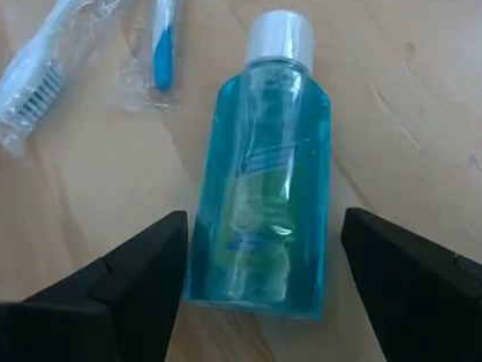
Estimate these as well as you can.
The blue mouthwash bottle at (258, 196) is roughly 36 millimeters across.
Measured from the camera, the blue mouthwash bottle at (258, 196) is 97 millimeters away.
